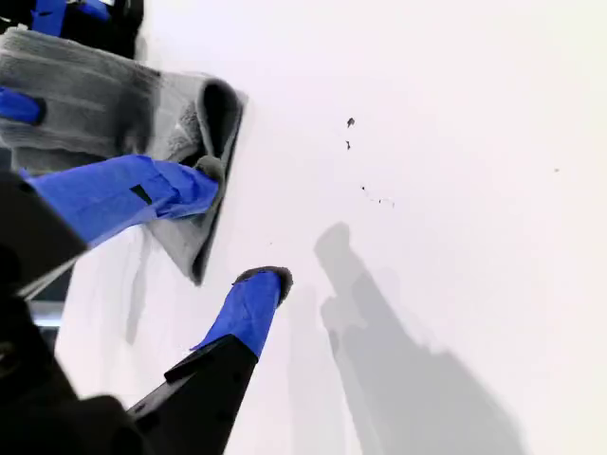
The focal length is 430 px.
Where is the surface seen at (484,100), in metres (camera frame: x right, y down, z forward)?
(0.050, -0.036, 0.122)

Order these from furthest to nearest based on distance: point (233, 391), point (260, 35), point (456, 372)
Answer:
point (260, 35), point (456, 372), point (233, 391)

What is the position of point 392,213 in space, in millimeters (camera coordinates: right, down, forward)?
(29, -5, 144)

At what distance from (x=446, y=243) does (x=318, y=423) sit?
0.086 m

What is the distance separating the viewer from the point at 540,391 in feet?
0.331

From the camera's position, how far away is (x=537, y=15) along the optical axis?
112 mm

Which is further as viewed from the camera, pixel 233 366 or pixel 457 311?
pixel 457 311

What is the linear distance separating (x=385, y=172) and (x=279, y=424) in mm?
114

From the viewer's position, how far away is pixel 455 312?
4.76 inches

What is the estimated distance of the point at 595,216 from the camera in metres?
0.096

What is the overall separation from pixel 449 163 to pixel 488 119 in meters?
0.016

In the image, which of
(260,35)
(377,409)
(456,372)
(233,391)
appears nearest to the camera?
(233,391)

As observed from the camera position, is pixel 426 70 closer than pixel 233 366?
No

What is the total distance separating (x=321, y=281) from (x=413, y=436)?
6.5 centimetres

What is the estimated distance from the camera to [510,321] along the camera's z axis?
10.8 centimetres

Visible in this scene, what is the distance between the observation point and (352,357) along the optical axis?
151 mm

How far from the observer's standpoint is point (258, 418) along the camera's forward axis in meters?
0.195

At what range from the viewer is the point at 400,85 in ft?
0.489

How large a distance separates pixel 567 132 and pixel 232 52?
22.2 centimetres

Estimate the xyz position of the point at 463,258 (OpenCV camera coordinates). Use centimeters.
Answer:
(4.4, 0.9, 12.1)

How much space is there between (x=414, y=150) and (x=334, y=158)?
0.042 metres

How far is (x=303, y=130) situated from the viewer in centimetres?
19.6

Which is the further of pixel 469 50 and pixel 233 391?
pixel 469 50
